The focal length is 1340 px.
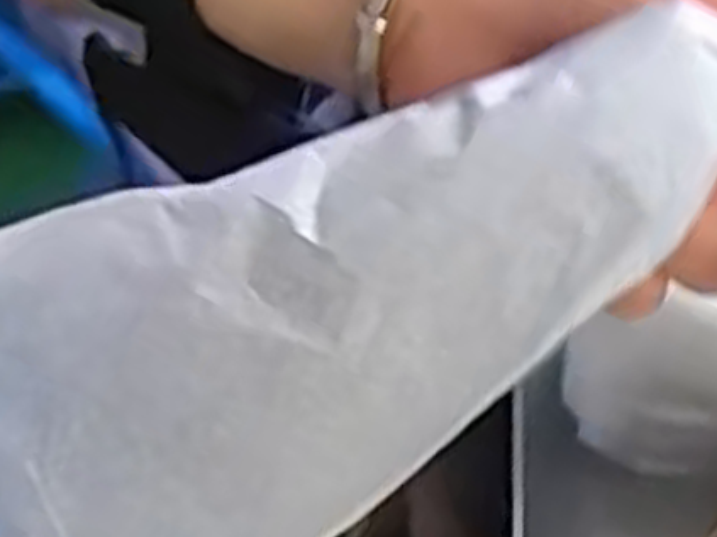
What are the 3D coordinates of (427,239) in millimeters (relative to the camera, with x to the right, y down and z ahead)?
(12, -5, 240)

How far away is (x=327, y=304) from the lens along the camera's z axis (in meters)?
0.239

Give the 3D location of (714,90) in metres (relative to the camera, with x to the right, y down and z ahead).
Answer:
(0.068, -0.034, 0.252)

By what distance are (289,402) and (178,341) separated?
23mm

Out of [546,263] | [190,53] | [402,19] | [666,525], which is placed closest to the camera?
[546,263]

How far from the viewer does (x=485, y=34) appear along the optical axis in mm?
300

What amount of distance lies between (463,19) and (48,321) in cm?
11.5

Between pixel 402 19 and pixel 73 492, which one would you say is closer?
pixel 73 492

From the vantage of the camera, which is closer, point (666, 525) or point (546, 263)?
point (546, 263)

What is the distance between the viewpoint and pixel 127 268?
0.817ft

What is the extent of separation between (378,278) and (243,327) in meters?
0.026

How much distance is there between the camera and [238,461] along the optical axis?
0.238m

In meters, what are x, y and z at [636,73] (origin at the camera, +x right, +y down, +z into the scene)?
(0.053, -0.037, 0.254)

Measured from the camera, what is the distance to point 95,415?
0.795 ft

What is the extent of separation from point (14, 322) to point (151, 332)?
1.03 inches

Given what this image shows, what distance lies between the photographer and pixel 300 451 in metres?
0.236

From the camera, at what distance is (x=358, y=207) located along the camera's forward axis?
24.4cm

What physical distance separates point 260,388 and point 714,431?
1.149ft

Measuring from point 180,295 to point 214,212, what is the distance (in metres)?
0.017

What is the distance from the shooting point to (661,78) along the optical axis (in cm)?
25.3

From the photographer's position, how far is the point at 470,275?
0.238 m

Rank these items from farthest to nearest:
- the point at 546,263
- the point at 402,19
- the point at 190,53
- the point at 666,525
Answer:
the point at 666,525
the point at 190,53
the point at 402,19
the point at 546,263
